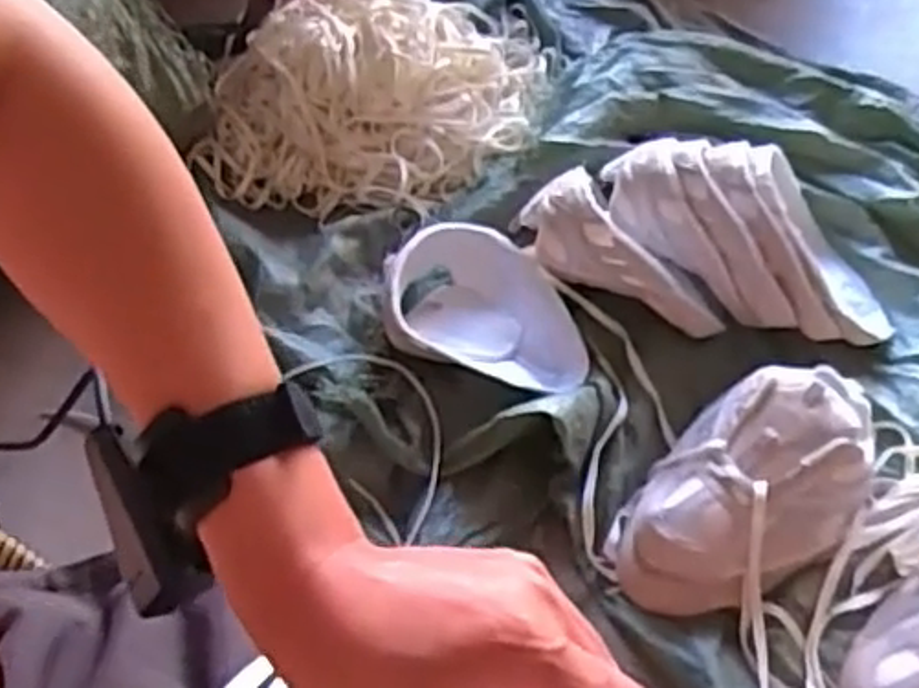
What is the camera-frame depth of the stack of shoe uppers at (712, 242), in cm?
105.5
